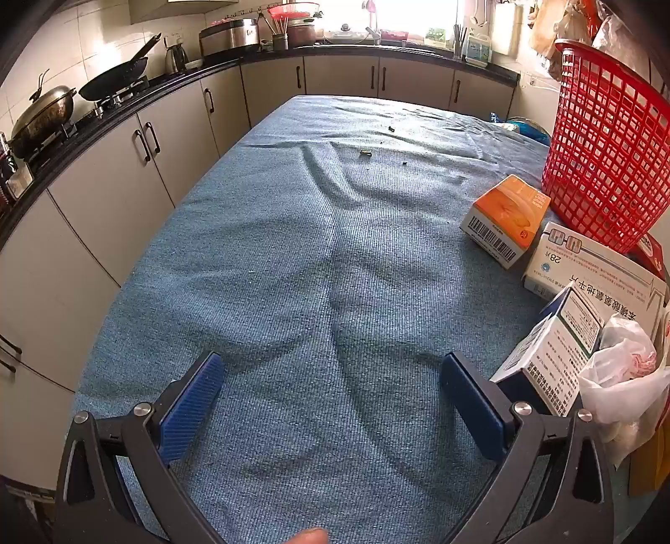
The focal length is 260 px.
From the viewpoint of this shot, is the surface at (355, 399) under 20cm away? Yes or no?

Yes.

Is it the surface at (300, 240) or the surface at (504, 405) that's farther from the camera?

The surface at (300, 240).

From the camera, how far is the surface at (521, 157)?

26.1cm.

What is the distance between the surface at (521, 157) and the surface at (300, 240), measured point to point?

33.7cm.

